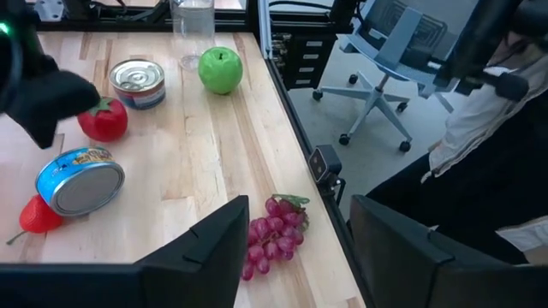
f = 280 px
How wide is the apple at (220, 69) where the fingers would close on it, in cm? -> ~7.8 centimeters
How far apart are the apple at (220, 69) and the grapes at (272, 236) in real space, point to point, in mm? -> ~299 millimeters
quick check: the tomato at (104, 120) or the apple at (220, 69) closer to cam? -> The tomato
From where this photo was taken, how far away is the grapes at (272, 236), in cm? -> ~34.0 centimeters
